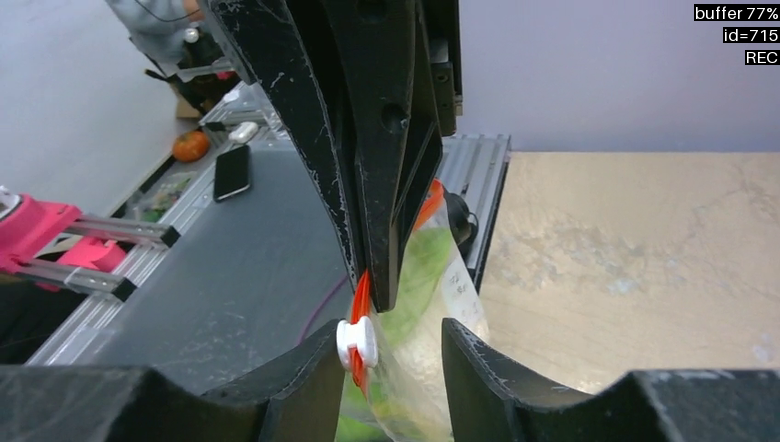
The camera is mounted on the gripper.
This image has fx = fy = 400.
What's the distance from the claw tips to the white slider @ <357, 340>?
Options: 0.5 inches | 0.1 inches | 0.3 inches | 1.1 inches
1.1 inches

